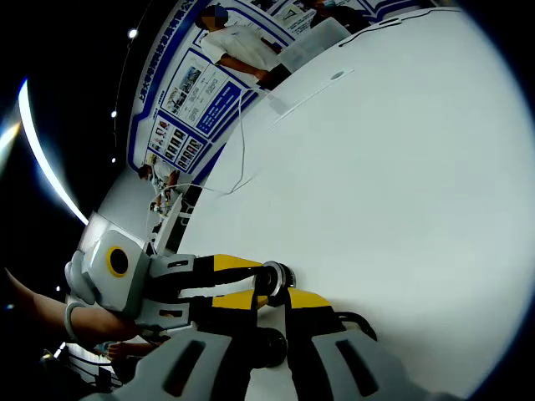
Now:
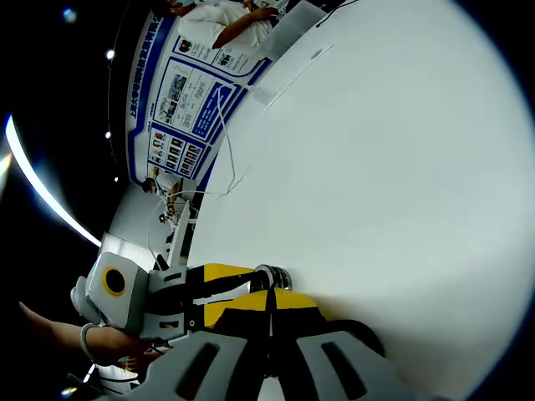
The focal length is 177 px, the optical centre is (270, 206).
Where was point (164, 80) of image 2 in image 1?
[178, 70]
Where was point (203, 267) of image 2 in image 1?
[213, 257]
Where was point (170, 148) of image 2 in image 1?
[172, 138]
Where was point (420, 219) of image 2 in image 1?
[412, 234]
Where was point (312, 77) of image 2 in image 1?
[330, 97]
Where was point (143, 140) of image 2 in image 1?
[146, 126]
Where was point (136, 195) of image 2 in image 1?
[130, 179]
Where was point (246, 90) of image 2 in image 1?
[256, 94]
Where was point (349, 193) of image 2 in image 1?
[355, 207]
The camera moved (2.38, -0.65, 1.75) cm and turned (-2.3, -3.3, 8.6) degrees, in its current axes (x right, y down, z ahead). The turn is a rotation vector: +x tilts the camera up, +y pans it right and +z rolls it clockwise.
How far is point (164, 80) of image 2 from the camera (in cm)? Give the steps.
Match in image 1: (178, 70)
Lens distortion: too large to triangulate
Estimated depth ≈ 160.2 cm
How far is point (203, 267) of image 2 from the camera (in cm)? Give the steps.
Match in image 1: (213, 257)
Lens distortion: too large to triangulate
Estimated depth ≈ 15.1 cm
